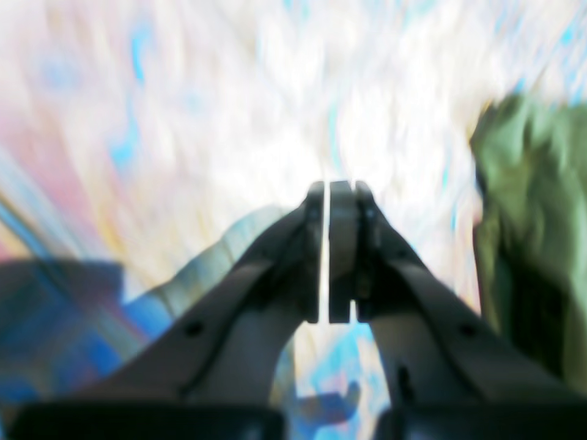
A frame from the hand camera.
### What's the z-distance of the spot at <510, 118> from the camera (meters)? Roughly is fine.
0.20

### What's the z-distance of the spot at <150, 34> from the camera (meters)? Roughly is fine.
0.14

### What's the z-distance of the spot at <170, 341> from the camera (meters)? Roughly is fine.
0.06

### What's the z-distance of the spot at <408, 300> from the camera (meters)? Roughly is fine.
0.07

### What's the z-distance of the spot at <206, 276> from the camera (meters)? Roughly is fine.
0.13

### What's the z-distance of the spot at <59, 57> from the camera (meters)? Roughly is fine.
0.12

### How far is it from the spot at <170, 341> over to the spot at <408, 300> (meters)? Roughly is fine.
0.05

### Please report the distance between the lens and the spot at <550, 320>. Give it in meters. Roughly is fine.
0.18

